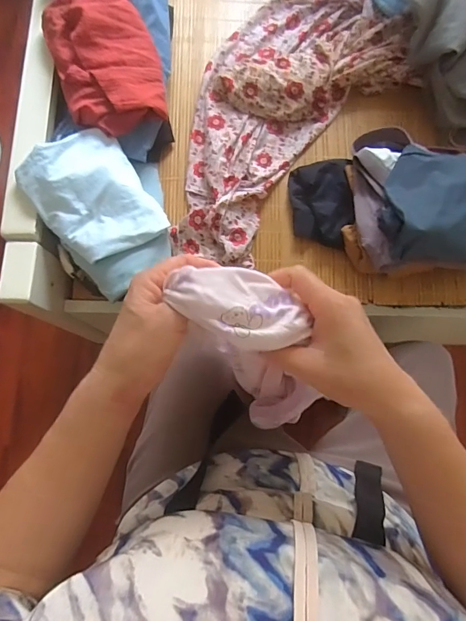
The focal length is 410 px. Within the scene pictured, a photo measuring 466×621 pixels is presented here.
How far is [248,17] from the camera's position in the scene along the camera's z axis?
2.609 feet

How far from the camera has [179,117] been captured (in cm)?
74.5

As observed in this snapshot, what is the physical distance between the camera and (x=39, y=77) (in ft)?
2.255

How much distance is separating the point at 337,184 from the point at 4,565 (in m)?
0.667

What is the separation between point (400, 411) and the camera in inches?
11.27

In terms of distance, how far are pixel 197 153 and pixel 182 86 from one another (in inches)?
6.11

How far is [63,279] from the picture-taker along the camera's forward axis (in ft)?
2.384

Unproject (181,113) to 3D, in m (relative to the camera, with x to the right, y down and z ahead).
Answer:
(-0.094, -0.362, 0.747)

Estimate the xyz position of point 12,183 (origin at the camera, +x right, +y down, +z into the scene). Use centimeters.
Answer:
(-34.9, -20.2, 64.8)

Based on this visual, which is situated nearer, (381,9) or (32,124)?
(32,124)

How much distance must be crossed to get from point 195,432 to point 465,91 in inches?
27.94

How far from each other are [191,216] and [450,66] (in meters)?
0.528

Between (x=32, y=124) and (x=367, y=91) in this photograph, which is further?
(x=367, y=91)

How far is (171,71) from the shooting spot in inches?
30.17

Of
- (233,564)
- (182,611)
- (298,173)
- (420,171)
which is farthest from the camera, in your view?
(298,173)

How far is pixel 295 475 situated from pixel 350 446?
0.151 metres

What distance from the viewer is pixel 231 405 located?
1.691 ft

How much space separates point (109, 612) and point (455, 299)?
2.156 ft

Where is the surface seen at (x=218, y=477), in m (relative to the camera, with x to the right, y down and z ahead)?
(-0.015, 0.172, 0.427)

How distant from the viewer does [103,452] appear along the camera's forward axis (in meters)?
0.345

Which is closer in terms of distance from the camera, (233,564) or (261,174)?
(233,564)

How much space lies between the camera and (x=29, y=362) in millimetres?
1093

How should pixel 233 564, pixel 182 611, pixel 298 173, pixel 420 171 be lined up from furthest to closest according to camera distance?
pixel 298 173, pixel 420 171, pixel 233 564, pixel 182 611
